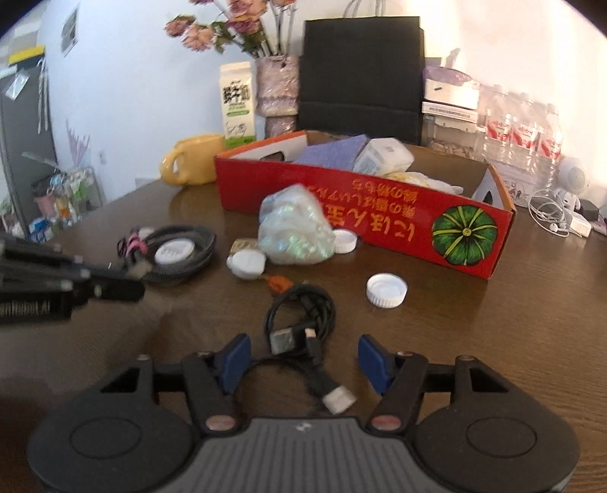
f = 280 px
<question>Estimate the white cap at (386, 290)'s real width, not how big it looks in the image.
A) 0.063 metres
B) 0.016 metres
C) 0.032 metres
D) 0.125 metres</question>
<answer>C) 0.032 metres</answer>
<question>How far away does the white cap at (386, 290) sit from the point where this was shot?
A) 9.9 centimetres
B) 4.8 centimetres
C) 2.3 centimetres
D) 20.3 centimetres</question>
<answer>D) 20.3 centimetres</answer>
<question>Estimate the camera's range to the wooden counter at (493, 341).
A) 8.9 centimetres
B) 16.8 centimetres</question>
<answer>B) 16.8 centimetres</answer>
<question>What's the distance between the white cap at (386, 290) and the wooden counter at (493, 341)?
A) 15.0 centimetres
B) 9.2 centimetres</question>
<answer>B) 9.2 centimetres</answer>
